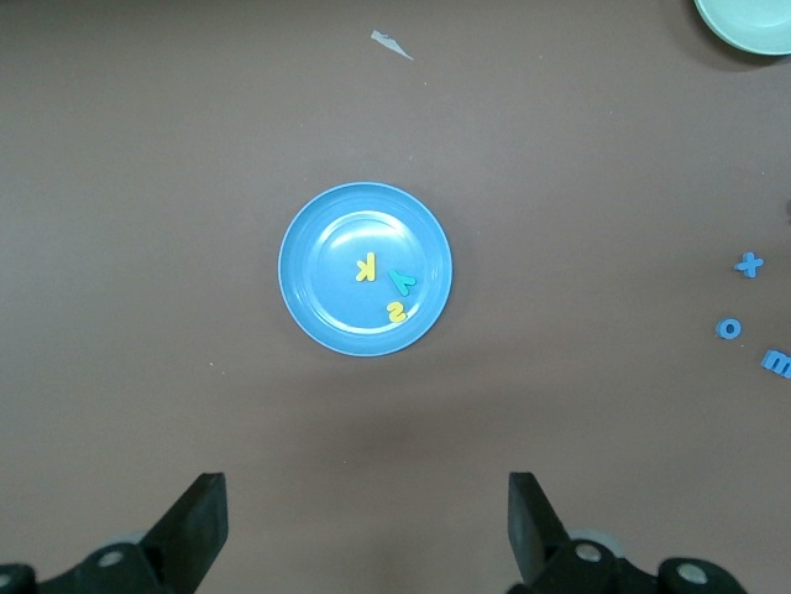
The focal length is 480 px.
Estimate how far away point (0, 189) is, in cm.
56.1
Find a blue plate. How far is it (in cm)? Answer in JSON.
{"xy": [366, 265], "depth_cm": 55.8}
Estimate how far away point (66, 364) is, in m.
0.58
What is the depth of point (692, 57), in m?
0.54
